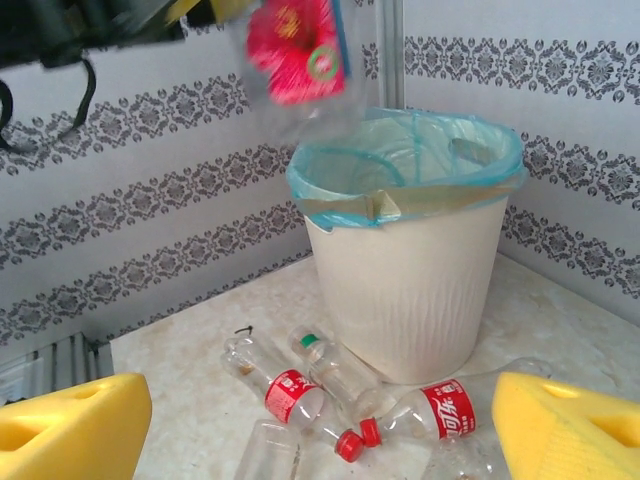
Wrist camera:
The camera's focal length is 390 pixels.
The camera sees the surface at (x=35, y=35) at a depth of 0.174 meters.
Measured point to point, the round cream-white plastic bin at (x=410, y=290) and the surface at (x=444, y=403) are 0.137 meters apart.
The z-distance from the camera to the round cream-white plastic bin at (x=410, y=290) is 0.435 meters.
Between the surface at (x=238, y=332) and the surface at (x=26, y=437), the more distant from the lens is the surface at (x=238, y=332).
